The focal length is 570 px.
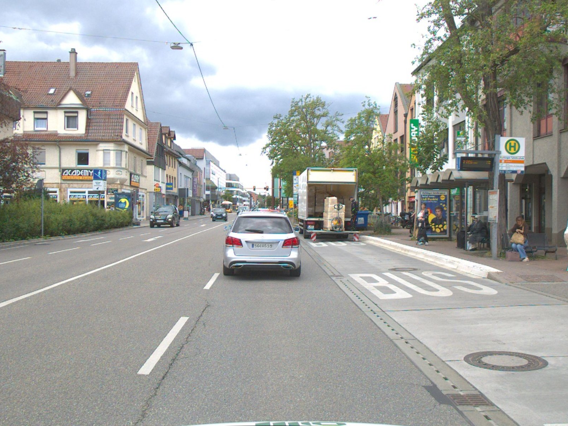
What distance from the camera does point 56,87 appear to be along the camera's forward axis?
54.8m

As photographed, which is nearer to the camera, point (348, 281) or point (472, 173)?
point (348, 281)

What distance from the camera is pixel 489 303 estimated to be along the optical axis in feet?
30.8

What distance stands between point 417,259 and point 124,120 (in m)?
41.2

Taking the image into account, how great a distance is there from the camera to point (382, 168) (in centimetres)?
3510

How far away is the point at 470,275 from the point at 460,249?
7.31 metres

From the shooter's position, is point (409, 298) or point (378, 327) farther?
point (409, 298)

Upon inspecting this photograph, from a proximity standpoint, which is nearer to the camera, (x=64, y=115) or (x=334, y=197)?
(x=334, y=197)

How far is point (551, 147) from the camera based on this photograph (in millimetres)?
21352

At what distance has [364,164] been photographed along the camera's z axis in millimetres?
33960

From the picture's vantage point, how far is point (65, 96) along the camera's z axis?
5374 cm

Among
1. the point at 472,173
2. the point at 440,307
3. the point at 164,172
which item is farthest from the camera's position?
the point at 164,172

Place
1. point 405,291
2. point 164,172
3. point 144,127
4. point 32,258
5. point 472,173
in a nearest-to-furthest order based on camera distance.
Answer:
point 405,291 < point 32,258 < point 472,173 < point 144,127 < point 164,172

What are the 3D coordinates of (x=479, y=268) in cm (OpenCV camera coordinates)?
(456, 124, 1354)

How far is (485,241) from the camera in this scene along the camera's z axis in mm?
19866

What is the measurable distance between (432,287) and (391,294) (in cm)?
115

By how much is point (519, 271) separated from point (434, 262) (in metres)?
3.77

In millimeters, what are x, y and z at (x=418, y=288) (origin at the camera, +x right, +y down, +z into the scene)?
(2630, 1403, 11326)

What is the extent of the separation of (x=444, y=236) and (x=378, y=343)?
64.7 feet

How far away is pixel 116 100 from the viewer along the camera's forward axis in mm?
53441

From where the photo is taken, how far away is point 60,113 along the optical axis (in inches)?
2030

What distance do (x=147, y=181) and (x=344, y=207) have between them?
4482cm

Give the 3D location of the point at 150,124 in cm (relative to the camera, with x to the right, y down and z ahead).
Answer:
(-1692, -1068, 7217)
